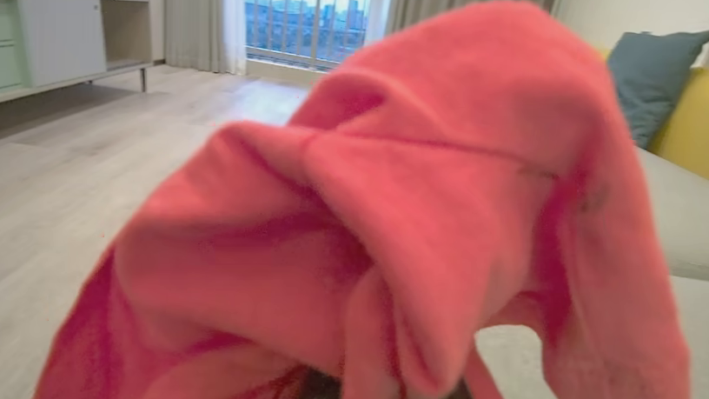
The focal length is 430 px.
What's the depth to the wood floor near x=1, y=200, in feet? Roughly is fine. Number only.
4

Determine the distance from the wood floor near x=1, y=200 to the surface at x=372, y=158. Report lengths in feet. Roughly is fine. Number only.
5

Report the point-to-point distance between the surface at x=234, y=109 and the surface at x=267, y=70. Report lengths in feet. Roughly is fine. Number only.
4

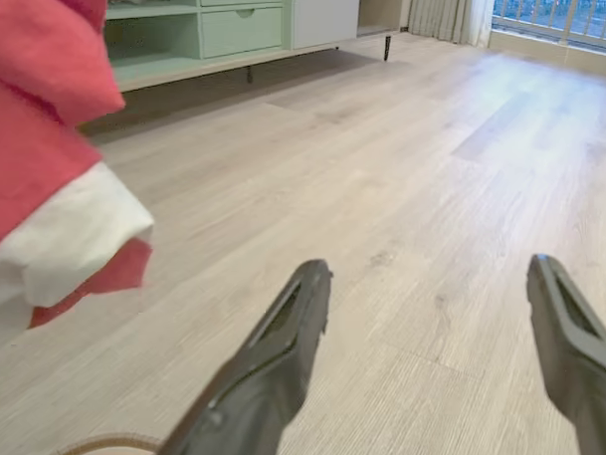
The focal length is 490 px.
What's the depth to the surface at x=99, y=367, in feet? Roughly is fine. Number only.
3

Determine the distance from the surface at x=285, y=94 to the surface at x=370, y=253. Report lengths in feet. Roughly is fine. Number only.
4

Report the point-to-point distance between the surface at x=99, y=367 and the surface at x=380, y=173. Report lengths in feet. Roughly is fine. Number only.
3

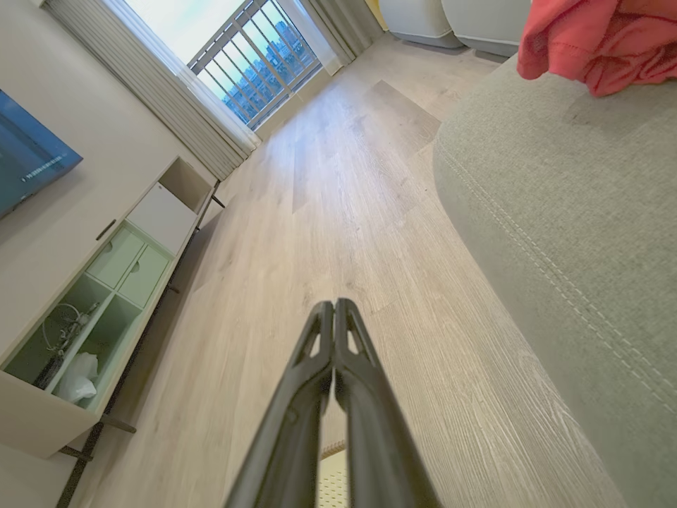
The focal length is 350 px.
What's the depth to the surface at x=72, y=475, in feet? Roughly is fine. Number only.
4

Determine the distance from the surface at x=179, y=446 to the surface at x=130, y=19. Report lengths in feet. Roughly is fine. Number only.
12

Report the point-to-point distance between the low cabinet near x=92, y=304 and the seat near x=642, y=240. Report lengths in feet. Roughly is fine. Number only.
6

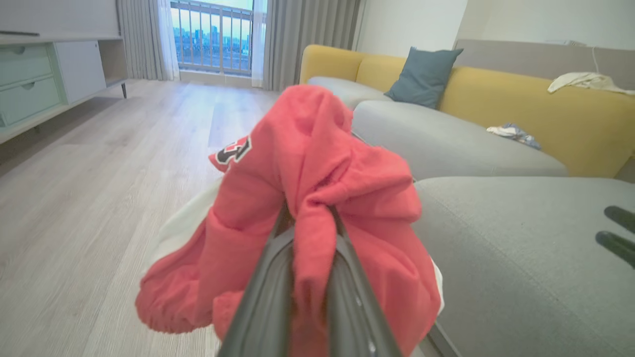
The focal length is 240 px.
What's the depth to the surface at x=223, y=118, in feet? Roughly is fine. Number only.
7

Determine the distance from the square teal cushion near x=423, y=75 to the surface at x=452, y=188. Report lengths in feet. Roughly is fine. Number only.
5

Report the point-to-point distance between the surface at x=442, y=193 and the surface at x=450, y=27. Report lengths in feet. Roughly is fine. Number only.
7

